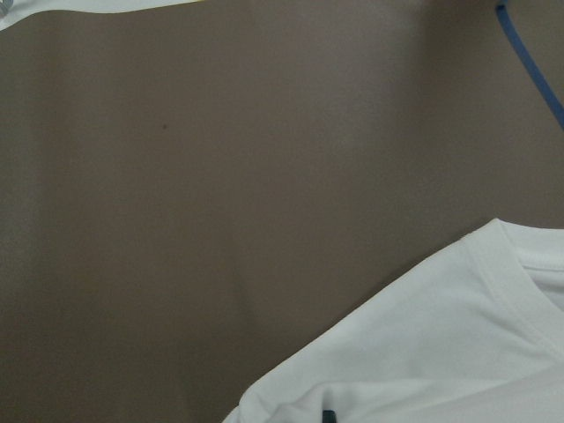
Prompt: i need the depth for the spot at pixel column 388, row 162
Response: About 27.5 centimeters from the camera.

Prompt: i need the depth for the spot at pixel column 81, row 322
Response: About 22.9 centimeters from the camera.

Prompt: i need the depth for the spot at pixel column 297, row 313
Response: About 23.3 centimeters from the camera.

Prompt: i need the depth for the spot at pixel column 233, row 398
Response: About 21.4 centimeters from the camera.

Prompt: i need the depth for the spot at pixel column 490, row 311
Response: About 23.5 centimeters from the camera.

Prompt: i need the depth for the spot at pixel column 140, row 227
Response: About 25.2 centimeters from the camera.

